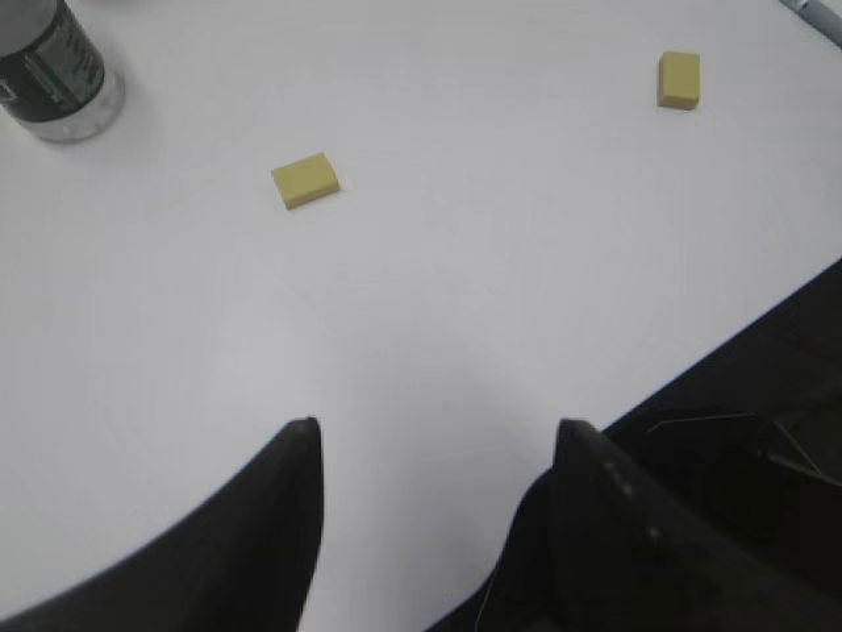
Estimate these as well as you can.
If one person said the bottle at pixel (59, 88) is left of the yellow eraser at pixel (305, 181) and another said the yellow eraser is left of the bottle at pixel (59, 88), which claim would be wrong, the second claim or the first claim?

The second claim

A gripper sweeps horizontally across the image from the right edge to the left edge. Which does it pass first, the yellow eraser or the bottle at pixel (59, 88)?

The yellow eraser

